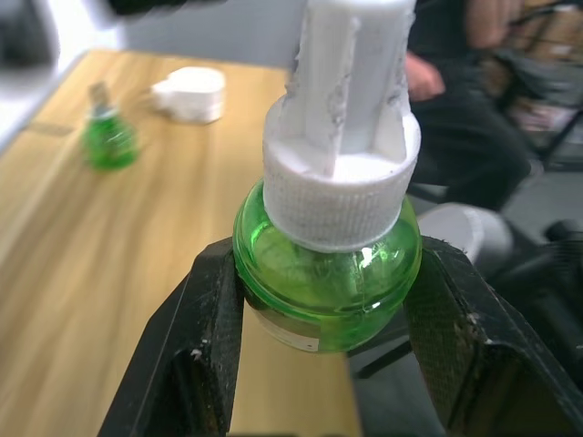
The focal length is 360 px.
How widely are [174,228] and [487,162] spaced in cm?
85.1

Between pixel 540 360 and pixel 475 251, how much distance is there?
10.91 inches

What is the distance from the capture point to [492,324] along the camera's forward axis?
2.37 inches

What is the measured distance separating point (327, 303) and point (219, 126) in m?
0.35

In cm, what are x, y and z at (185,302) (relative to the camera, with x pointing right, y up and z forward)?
(-1.9, -1.6, 6.6)

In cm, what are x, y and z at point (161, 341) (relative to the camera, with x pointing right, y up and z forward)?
(-2.1, -2.1, 6.0)

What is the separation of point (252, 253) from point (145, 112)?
372 millimetres

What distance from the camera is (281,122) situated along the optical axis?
0.06 meters

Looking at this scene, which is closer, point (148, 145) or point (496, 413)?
point (496, 413)

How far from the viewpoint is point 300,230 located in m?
0.06

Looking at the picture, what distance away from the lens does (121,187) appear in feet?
1.01

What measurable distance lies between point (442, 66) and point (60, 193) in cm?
87.4

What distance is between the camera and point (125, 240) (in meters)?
0.27

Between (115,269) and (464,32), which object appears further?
(464,32)

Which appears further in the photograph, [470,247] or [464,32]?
[464,32]

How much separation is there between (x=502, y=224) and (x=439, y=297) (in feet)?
1.01

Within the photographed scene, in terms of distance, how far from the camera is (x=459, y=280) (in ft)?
0.22

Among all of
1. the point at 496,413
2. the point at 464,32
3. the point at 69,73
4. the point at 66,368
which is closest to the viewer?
the point at 496,413

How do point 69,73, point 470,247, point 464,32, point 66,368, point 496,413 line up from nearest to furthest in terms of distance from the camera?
point 496,413
point 66,368
point 470,247
point 69,73
point 464,32

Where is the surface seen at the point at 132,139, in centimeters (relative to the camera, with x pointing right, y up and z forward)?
(-14.5, 7.0, 33.4)

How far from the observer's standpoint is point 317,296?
0.07 m

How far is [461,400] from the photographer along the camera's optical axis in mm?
64

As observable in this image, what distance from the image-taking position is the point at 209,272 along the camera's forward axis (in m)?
0.07
